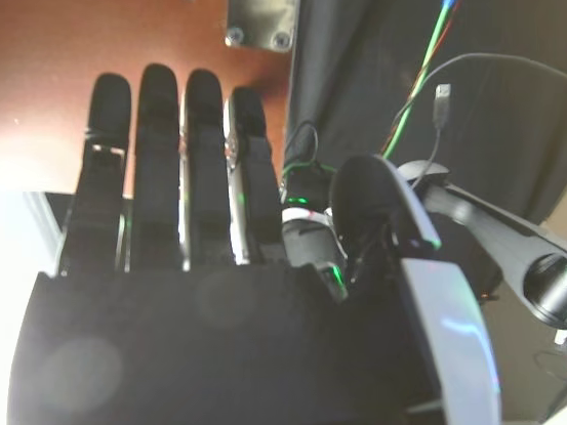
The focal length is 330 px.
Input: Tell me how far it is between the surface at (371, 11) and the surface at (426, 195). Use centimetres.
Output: Approx. 37.2 cm
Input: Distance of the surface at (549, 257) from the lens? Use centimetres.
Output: Approx. 39.9 cm
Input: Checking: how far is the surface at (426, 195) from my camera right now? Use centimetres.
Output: Approx. 54.8 cm
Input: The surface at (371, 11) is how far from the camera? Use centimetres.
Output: Approx. 63.3 cm
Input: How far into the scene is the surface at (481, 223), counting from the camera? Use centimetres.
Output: Approx. 49.0 cm
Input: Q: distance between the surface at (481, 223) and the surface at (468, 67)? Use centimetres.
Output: Approx. 46.0 cm
